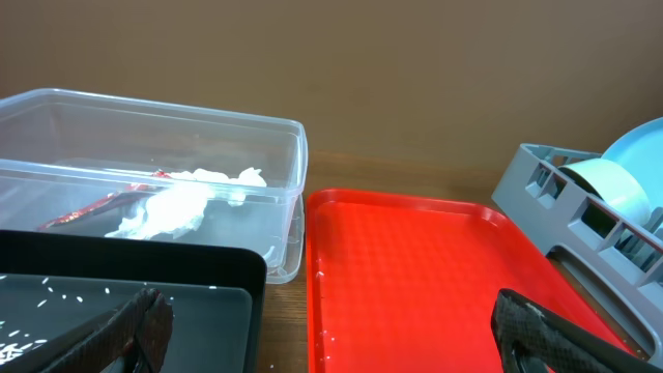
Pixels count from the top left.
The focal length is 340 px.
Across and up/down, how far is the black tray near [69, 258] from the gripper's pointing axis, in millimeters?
In the gripper frame, pointing the fingers straight at the black tray near [69, 258] calls for a shift of 223 mm left and 106 mm down.
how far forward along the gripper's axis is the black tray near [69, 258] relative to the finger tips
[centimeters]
Counting only the direction the gripper points, the black tray near [69, 258] is ahead of the jaw tips by 15.6 cm.
